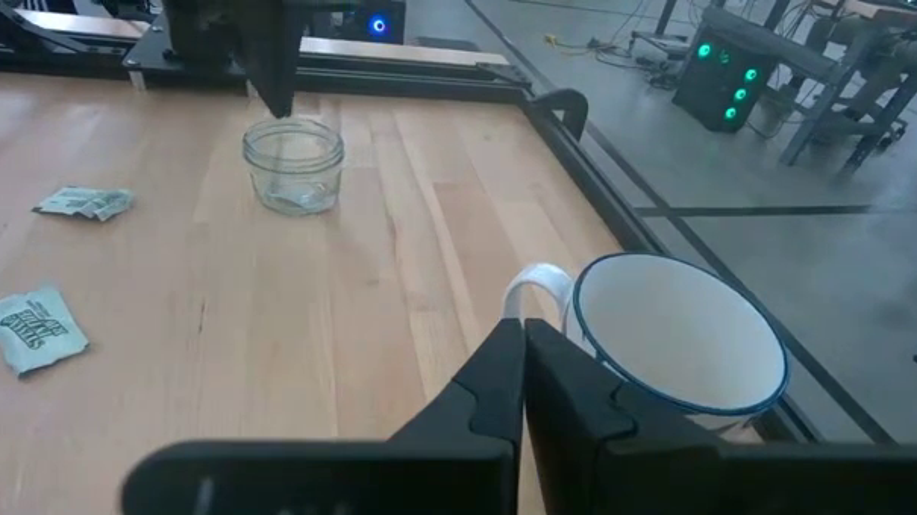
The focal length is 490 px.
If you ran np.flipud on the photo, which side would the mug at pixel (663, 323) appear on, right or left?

Right

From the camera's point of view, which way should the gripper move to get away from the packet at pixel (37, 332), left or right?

Right

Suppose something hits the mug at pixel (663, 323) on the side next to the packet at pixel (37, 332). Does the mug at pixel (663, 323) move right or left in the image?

Right

